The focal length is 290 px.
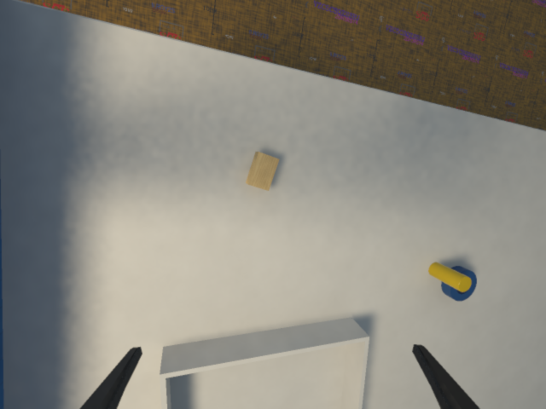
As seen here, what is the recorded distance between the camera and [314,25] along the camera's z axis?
1.195 meters

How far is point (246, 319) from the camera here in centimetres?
41.8

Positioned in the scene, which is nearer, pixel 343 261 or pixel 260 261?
pixel 260 261

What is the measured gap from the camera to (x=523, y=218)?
53.9 centimetres

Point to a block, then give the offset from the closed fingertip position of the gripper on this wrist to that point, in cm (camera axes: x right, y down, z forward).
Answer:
[262,170], offset (-1.5, -10.1, 24.7)

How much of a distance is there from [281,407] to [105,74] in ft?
1.751

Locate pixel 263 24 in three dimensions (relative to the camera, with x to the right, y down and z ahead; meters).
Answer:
(-0.039, -0.720, 1.138)

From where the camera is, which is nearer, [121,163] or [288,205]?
[121,163]

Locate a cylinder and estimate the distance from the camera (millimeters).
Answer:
(450, 277), 457 millimeters

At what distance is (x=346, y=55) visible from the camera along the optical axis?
125.9cm

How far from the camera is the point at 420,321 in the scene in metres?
0.517

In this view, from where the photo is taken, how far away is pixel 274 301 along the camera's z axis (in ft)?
1.393

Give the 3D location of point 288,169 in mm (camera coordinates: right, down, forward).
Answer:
(22, -47, 390)

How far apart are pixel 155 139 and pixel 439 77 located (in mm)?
1547

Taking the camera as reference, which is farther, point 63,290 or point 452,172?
point 452,172

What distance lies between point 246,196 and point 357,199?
16.8 cm

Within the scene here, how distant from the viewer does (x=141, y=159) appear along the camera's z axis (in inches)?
13.26

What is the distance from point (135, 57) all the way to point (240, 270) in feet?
0.948

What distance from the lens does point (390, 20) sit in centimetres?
128.2
